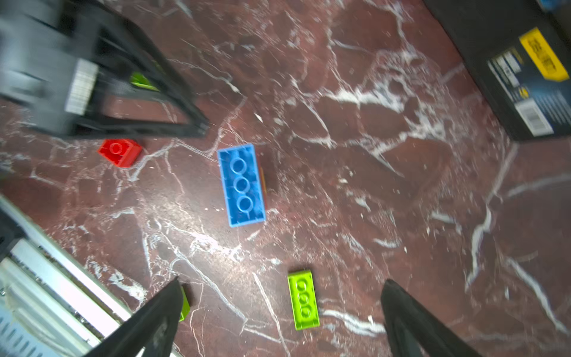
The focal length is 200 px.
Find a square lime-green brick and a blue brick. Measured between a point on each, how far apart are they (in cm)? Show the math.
Square lime-green brick: pixel (300, 280), depth ≈ 26.7 cm
Blue brick: pixel (241, 176), depth ≈ 17.9 cm
Difference in the image plane ≈ 14.3 cm
Depth difference = 26.7 − 17.9 = 8.8 cm
Total distance = √(difference in the image plane² + depth difference²) = √(14.3² + 8.8²) = 16.8 cm
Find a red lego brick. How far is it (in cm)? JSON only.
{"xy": [119, 150], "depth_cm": 25.1}
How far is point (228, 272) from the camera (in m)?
0.273
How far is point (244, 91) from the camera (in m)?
0.279
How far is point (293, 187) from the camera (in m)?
0.278
